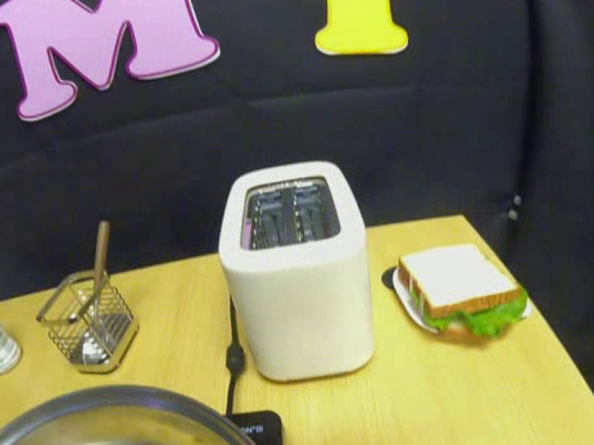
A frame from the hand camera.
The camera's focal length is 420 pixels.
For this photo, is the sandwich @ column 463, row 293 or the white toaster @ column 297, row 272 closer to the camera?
the white toaster
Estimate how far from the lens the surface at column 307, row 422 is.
about 333 mm
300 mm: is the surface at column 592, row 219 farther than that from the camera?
yes
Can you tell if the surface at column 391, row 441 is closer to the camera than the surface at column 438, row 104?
yes
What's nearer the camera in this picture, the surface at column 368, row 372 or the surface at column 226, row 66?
the surface at column 368, row 372
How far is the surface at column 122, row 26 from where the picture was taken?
about 602 mm
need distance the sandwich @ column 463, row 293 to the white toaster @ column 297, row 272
about 184 mm
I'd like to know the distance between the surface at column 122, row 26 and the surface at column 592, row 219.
about 958 mm
